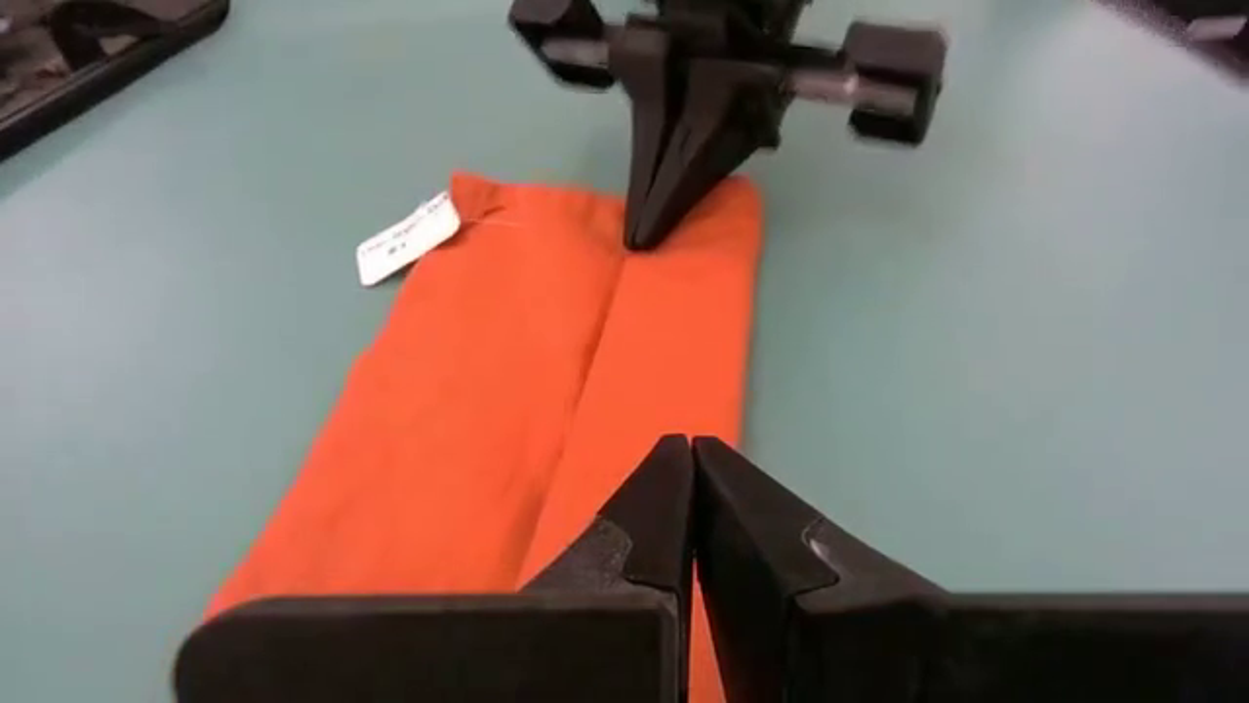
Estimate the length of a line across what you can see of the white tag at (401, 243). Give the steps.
True span ≈ 5.5 cm
Opposite edges: (360, 270), (455, 209)
Span in pixels = √((455 − 360)² + (270 − 209)²) = 113 px
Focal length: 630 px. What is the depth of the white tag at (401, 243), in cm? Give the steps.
Depth = focal length × true span ÷ span in pixels = 630 × 5.5 ÷ 113 = 30.7 cm
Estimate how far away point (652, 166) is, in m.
0.28
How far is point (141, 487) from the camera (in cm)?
23.1
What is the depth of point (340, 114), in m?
0.43
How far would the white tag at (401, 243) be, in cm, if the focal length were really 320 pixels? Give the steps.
Depth = focal length × true span ÷ span in pixels = 320 × 5.5 ÷ 113 = 15.6 cm
